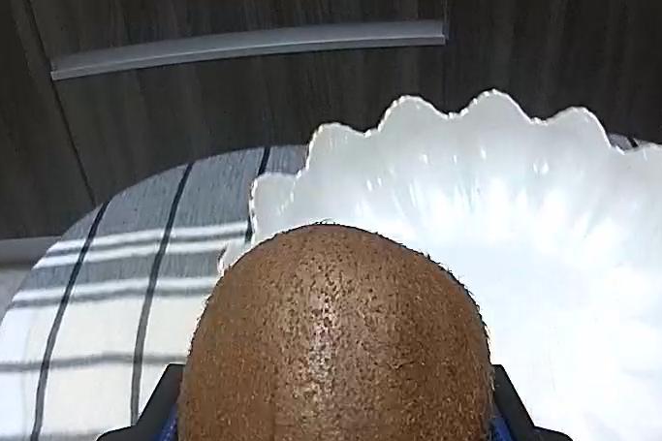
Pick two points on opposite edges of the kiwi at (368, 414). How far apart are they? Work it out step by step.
Real size ~ 5.0 cm
Edges: (184, 375), (486, 440)
Apparent size = sqrt((486 - 184)**2 + (440 - 375)**2) = 309 px
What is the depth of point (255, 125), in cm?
89.4
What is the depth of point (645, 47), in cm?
81.0
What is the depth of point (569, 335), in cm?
31.9
